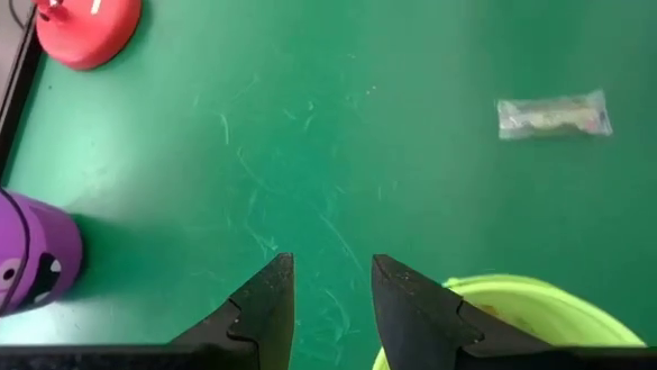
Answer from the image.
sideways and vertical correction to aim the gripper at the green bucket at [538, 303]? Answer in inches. 4.9 inches to the right / 2.6 inches down
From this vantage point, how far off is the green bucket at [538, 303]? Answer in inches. Approximately 8.0 inches
